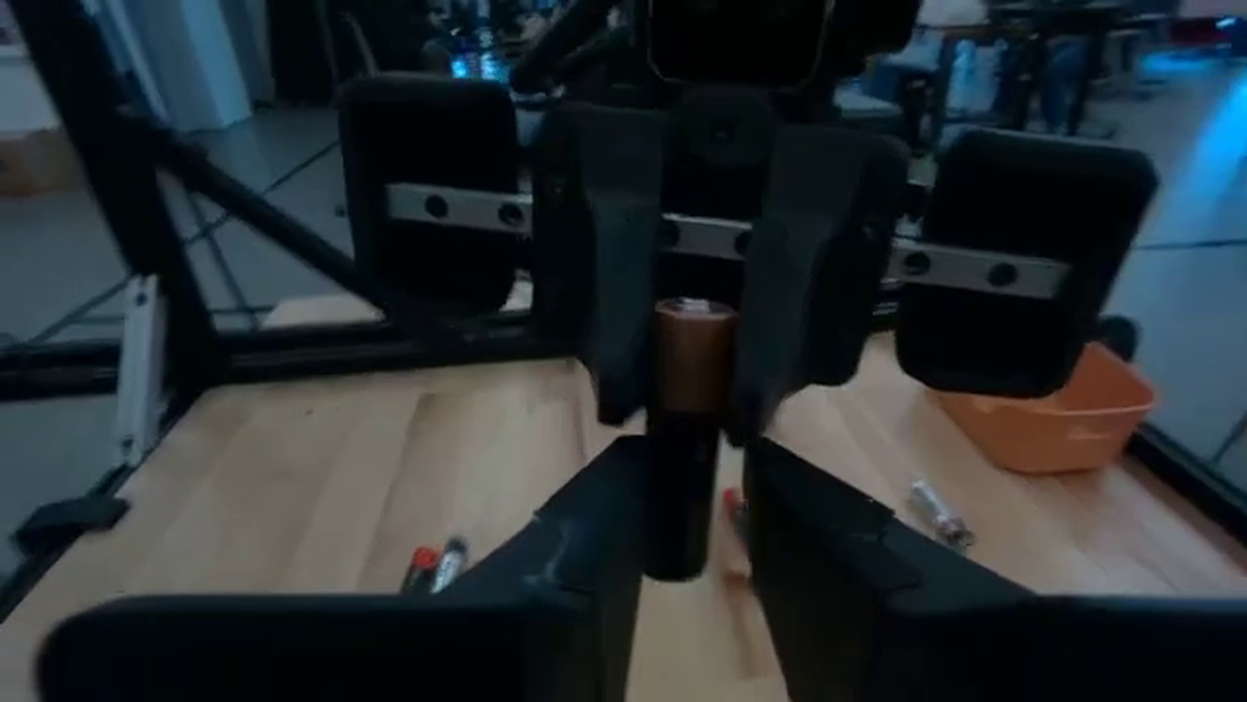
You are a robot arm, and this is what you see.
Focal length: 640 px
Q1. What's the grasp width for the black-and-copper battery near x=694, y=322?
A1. 1.1cm wide.

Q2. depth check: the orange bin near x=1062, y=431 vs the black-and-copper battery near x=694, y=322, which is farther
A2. The orange bin is the farther one.

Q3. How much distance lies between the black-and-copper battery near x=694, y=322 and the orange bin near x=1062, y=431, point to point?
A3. Looks like 41.0cm.

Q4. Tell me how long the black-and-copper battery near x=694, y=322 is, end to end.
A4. Around 4.9cm long.

